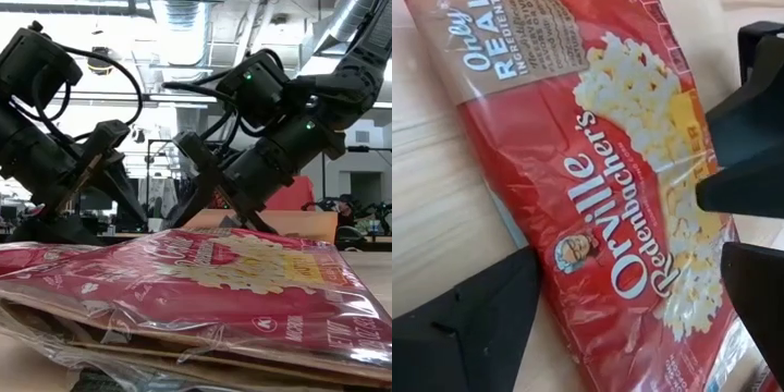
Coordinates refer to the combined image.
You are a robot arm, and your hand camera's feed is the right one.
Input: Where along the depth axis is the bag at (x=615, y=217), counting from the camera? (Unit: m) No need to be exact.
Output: approximately 0.12 metres
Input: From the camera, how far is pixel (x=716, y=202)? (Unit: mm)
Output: approximately 143 millimetres
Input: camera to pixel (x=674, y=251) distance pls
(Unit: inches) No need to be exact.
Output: approximately 6 inches
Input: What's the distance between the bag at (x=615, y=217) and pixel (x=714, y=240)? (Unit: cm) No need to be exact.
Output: approximately 6 centimetres
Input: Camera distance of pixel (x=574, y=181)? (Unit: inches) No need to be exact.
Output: approximately 4 inches
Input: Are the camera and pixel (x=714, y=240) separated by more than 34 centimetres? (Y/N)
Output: N
